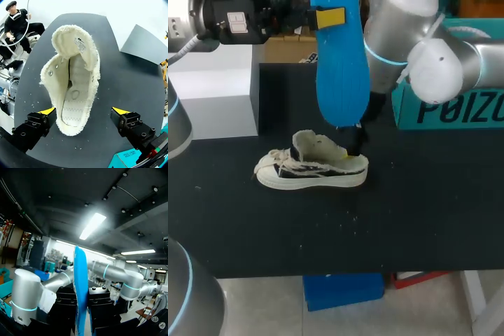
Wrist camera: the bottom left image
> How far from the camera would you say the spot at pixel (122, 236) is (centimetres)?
325.4 cm
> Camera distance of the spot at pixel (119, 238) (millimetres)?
4274 mm
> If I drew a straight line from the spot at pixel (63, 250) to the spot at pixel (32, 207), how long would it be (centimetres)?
462.3 cm
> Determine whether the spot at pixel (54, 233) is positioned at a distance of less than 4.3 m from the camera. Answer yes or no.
No
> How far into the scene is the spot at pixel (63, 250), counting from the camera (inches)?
252.9 in
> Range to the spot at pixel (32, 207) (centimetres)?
221.7 cm
